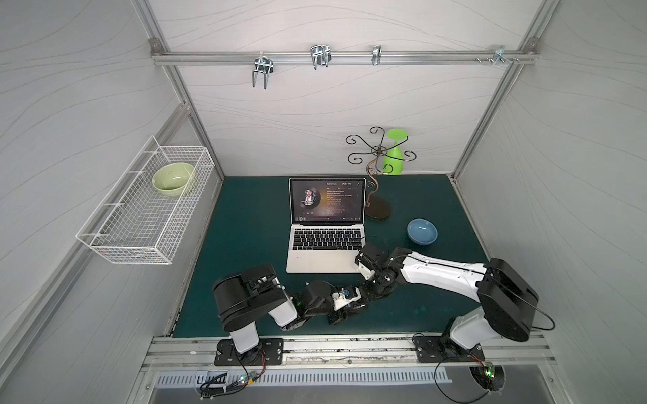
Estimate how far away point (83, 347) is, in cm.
56.0
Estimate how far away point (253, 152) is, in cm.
115.2
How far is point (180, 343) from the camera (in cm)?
78.1
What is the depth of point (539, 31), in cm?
77.0
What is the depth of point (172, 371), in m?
0.724
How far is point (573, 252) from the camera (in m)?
0.675
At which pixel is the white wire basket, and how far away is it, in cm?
(145, 216), 69.6 cm
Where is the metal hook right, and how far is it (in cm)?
(500, 49), 78.0 cm
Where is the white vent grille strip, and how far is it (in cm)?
(204, 378), 71.4 cm
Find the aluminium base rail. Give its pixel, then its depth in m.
(333, 351), 0.763 m
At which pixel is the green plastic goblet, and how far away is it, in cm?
(393, 159), 85.7 cm
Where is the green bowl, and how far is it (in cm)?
(170, 179), 74.6 cm
